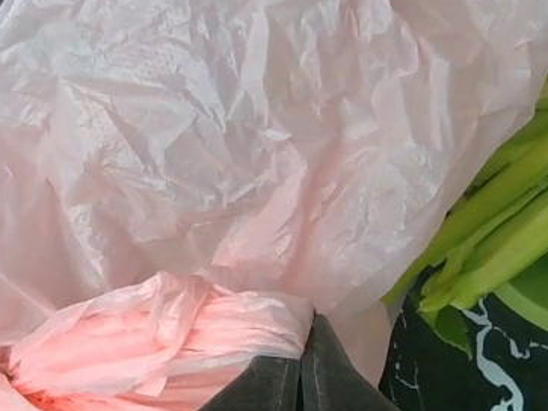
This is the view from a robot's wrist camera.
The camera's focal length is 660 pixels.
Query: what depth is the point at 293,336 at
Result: It's roughly 12.2 cm from the lens.
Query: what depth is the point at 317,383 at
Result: It's roughly 9.8 cm from the lens.
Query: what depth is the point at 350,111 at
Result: It's roughly 15.1 cm from the lens.
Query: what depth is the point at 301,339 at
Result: It's roughly 12.2 cm from the lens.
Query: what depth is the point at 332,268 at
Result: It's roughly 14.9 cm from the lens.
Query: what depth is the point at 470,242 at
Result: It's roughly 25.8 cm from the lens.
